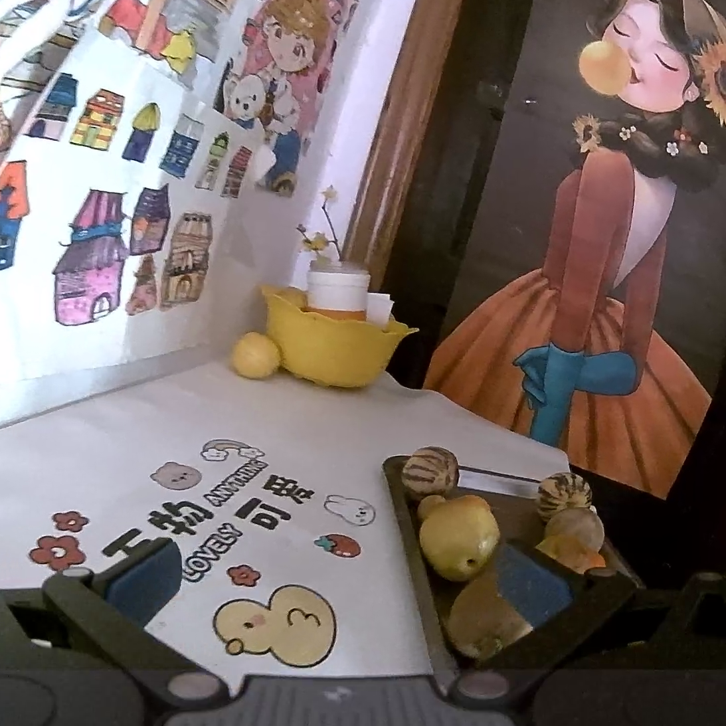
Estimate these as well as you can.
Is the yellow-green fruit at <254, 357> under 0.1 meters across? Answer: yes
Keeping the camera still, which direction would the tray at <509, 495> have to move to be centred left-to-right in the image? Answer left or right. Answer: left
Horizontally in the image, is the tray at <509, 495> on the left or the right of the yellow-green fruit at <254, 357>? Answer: right
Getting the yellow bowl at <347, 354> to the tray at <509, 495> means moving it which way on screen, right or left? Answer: right
